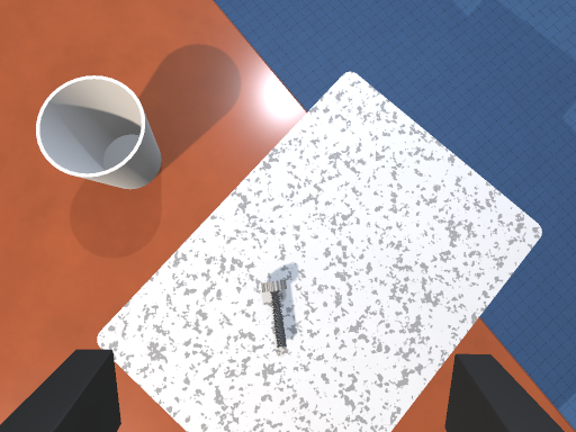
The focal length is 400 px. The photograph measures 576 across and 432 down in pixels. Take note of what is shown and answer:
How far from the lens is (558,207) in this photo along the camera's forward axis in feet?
4.044

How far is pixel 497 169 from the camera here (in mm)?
1247

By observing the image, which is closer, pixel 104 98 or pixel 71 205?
pixel 104 98

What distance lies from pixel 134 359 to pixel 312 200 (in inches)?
9.13

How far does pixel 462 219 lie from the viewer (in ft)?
1.369

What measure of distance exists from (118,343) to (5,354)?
0.348 feet

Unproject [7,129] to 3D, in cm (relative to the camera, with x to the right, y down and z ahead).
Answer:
(-29.2, -8.9, 41.7)

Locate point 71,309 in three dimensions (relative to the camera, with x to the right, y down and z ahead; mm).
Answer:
(-210, 91, 389)

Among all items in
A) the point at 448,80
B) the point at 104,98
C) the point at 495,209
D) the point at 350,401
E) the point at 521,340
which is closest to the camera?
the point at 104,98

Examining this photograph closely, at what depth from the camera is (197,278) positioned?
0.398 m

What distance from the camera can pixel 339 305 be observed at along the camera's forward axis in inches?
15.68

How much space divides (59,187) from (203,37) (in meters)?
0.221

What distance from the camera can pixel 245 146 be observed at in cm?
42.3

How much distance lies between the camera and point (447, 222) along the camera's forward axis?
1.366 ft

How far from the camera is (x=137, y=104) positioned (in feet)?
1.074

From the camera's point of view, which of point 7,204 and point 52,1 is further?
point 52,1

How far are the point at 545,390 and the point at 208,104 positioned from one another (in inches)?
49.00
